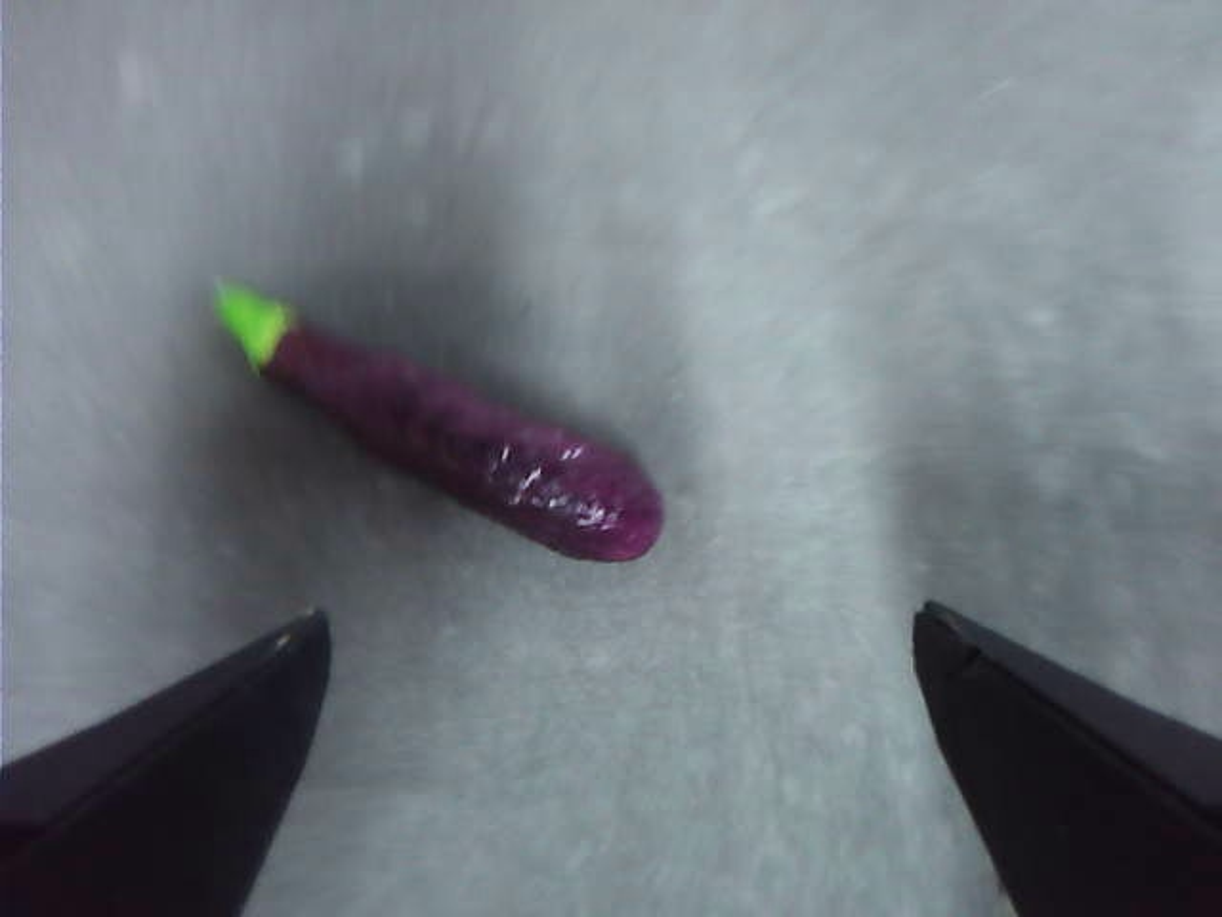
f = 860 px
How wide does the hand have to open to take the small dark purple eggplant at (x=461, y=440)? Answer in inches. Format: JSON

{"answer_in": 1.5}

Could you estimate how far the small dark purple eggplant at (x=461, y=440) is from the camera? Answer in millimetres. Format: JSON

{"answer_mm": 304}

